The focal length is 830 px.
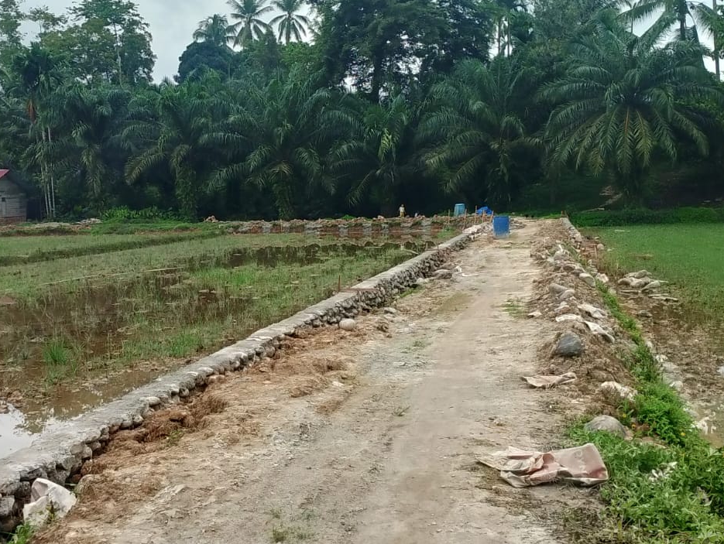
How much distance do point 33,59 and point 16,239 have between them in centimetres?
1196

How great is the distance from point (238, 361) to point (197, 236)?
2409 cm

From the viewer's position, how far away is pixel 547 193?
39067mm

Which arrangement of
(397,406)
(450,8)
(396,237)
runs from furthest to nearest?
(450,8) → (396,237) → (397,406)

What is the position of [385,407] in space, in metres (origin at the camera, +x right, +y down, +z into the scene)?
(0.18, 1.11, 6.82)

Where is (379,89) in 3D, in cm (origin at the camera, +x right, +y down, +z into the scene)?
(82, -892, 4106)

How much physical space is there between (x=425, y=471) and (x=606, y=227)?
28724 millimetres

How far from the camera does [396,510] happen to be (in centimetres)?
464

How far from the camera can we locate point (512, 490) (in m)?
4.87

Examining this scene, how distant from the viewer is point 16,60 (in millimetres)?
37574

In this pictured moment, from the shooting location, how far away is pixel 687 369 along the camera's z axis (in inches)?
356

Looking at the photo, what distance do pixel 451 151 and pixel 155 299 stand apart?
21251 millimetres

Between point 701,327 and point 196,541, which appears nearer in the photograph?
point 196,541

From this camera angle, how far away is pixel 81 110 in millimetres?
37449

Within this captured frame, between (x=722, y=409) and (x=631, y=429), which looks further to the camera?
(x=722, y=409)

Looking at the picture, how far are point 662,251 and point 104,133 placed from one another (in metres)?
26.8

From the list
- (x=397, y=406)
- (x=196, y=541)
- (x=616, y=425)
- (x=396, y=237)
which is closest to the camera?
(x=196, y=541)

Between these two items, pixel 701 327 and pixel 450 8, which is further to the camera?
pixel 450 8

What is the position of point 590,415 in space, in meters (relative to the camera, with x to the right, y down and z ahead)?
(1.66, 1.06, 6.23)

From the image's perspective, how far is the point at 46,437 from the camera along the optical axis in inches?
222

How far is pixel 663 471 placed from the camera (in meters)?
5.00

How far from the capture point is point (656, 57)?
105 feet

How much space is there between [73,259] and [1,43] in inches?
1368
